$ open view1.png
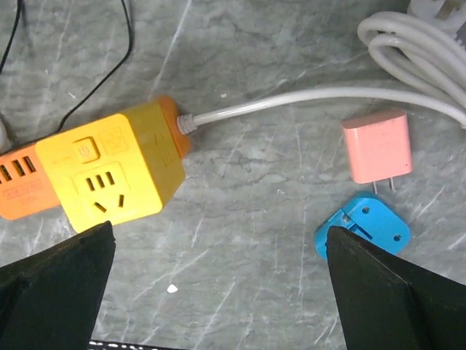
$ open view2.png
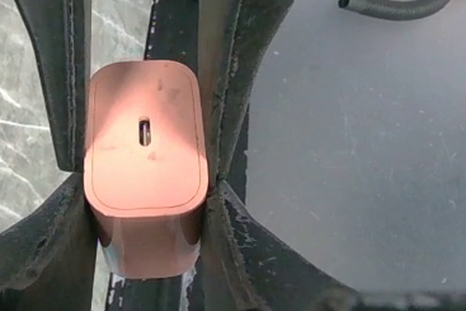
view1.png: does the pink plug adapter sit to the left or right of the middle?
right
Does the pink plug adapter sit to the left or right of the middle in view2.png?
left
